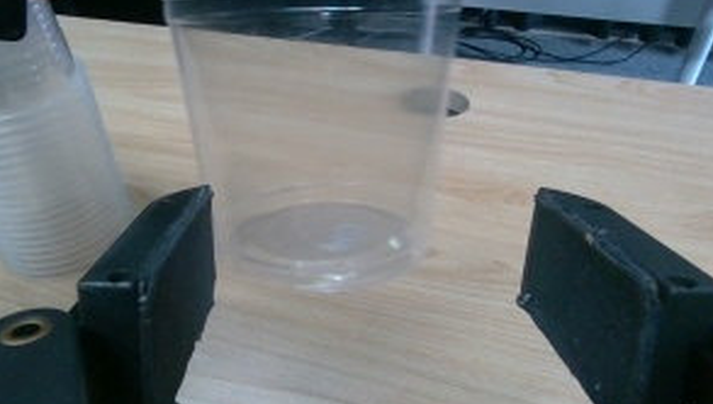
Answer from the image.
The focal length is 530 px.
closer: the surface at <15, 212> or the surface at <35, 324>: the surface at <35, 324>
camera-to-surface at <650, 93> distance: 42.3 centimeters
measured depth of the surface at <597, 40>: 200.8 centimeters
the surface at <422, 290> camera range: 25.7 centimeters
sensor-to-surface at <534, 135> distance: 37.2 centimeters
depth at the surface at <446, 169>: 33.8 centimeters
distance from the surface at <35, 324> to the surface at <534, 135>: 35.2 centimeters
